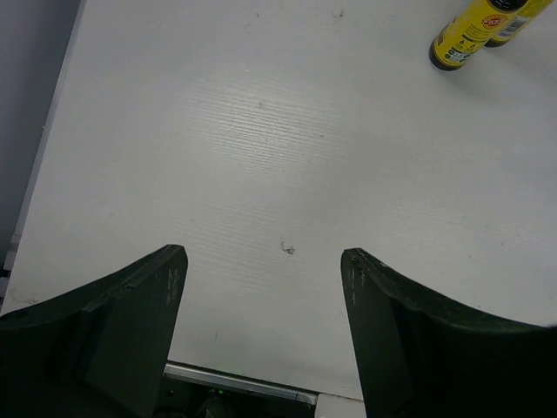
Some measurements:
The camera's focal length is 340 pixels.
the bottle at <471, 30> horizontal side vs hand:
right
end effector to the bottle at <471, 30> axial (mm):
252
